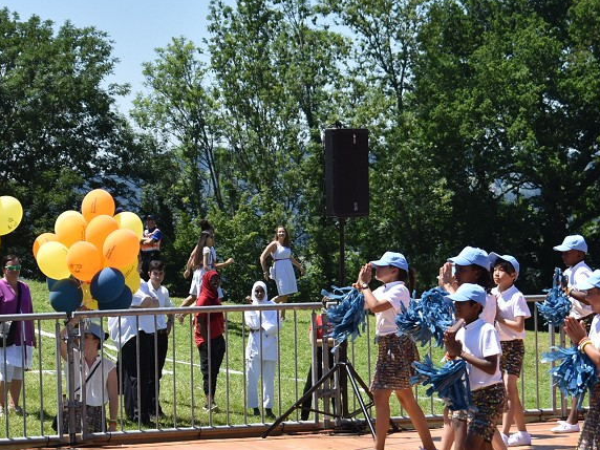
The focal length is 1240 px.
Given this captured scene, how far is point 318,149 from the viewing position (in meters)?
54.6

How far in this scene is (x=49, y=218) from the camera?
52672mm

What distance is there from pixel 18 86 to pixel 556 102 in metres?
23.0

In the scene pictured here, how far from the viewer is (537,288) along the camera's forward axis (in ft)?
163

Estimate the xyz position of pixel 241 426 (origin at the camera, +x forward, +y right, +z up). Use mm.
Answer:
(12775, -599, -2075)

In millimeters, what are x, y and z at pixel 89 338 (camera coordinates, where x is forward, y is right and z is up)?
(12179, -2055, -1108)

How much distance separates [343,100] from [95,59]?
39.2 ft

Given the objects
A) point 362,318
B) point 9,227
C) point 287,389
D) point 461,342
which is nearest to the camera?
point 461,342

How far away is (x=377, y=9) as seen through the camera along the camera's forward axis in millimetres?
57131

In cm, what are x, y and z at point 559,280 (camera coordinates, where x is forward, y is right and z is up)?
(1238, 260, -56)

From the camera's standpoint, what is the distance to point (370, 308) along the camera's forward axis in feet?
33.5

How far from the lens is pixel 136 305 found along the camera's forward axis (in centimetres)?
1462

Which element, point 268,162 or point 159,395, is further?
point 268,162

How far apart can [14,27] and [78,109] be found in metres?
6.21

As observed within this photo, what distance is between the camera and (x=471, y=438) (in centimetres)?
828

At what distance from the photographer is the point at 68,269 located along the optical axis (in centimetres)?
1273

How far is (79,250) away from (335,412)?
3.14m

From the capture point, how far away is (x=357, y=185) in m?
13.2

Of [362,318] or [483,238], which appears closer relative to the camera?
[362,318]

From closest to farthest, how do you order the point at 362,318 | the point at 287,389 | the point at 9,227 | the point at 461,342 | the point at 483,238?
1. the point at 461,342
2. the point at 362,318
3. the point at 9,227
4. the point at 287,389
5. the point at 483,238

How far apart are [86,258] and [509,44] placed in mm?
42764

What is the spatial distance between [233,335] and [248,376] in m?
7.52

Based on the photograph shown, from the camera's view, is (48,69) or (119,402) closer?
(119,402)
